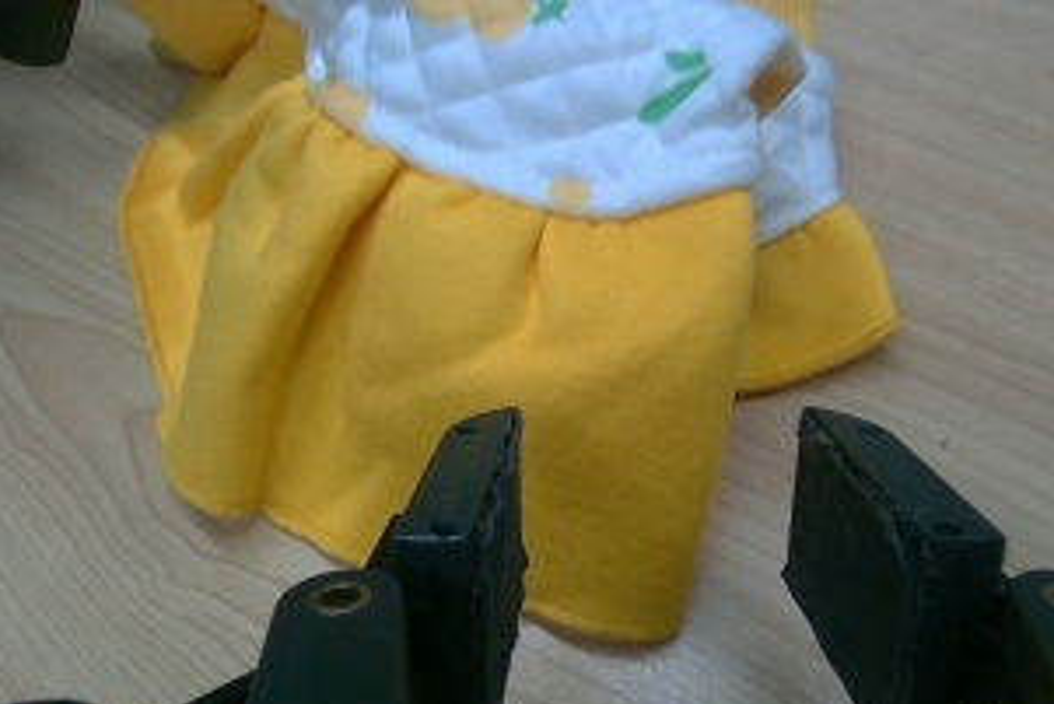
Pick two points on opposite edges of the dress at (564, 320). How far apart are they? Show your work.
Real size ≈ 17.1 cm
Opposite edges: (145, 320), (894, 320)
Apparent size = 894 - 145 = 749 px
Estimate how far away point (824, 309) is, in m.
0.16
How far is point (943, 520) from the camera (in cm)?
7.0
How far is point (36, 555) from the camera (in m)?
0.15
